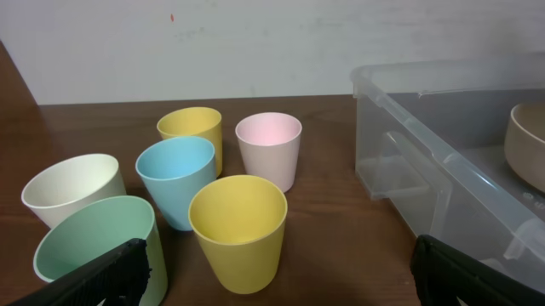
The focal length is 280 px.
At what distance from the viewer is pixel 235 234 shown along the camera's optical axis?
26.4 cm

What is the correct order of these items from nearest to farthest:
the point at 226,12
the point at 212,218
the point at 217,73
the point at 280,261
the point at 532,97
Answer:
1. the point at 212,218
2. the point at 280,261
3. the point at 532,97
4. the point at 226,12
5. the point at 217,73

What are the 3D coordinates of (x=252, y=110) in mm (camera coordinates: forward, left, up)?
(543, 43, 84)

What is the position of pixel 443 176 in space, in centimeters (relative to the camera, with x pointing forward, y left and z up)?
(18.8, -11.6, -1.6)

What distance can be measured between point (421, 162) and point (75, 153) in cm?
48.8

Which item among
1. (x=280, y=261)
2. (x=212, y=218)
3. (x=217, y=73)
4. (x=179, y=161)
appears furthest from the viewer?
(x=217, y=73)

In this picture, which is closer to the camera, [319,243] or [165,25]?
[319,243]

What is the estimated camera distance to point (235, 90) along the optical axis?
23.02 inches

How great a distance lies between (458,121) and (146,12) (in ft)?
1.777

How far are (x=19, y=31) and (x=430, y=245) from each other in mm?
734

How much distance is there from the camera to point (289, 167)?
0.327 meters

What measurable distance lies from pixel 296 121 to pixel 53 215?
25.1cm

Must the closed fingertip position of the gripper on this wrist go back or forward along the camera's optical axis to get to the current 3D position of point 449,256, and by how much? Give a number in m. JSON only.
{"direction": "back", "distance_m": 0.023}

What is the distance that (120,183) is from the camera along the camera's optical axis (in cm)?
27.2

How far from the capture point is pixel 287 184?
0.344m

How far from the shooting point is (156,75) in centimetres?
56.5

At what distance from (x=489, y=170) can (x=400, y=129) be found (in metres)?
0.222

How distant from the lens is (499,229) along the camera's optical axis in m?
0.138

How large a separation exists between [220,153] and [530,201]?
1.221ft

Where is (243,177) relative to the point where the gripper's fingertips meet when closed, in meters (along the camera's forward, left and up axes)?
(0.145, 0.026, 0.013)

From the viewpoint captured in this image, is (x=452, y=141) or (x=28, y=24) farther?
(x=28, y=24)

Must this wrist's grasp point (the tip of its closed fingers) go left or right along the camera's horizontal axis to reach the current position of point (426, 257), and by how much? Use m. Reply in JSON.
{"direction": "right", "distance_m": 0.045}

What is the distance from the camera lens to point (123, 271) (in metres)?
0.084

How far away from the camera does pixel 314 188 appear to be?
354 millimetres

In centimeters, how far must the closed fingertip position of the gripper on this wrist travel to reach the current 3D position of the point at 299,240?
20.3

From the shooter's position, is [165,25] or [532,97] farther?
[165,25]

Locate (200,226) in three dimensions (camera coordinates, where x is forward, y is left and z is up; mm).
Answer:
(225, 60, -59)
